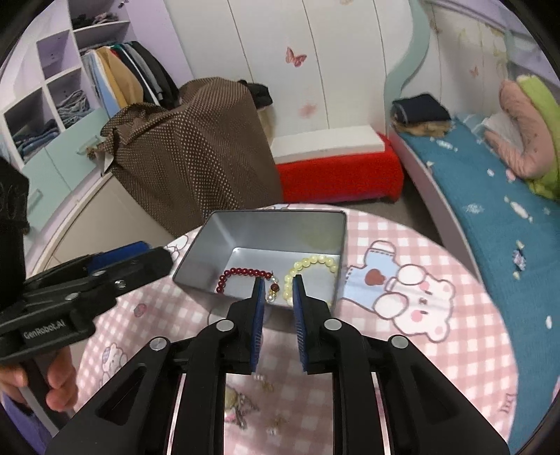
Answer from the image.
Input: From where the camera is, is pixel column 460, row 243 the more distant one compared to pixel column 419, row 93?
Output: no
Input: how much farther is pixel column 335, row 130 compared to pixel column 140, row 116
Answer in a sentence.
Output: Behind pixel column 140, row 116, at a greater camera distance, sits pixel column 335, row 130, by 431 mm.
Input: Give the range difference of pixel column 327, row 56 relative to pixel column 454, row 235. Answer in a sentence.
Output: The offset in depth of pixel column 327, row 56 relative to pixel column 454, row 235 is 343 mm.
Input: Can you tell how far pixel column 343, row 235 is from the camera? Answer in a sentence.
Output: The distance between the lens and pixel column 343, row 235 is 167 mm.
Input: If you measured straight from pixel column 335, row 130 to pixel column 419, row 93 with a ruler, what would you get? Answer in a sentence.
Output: The distance from pixel column 335, row 130 to pixel column 419, row 93 is 643 mm.
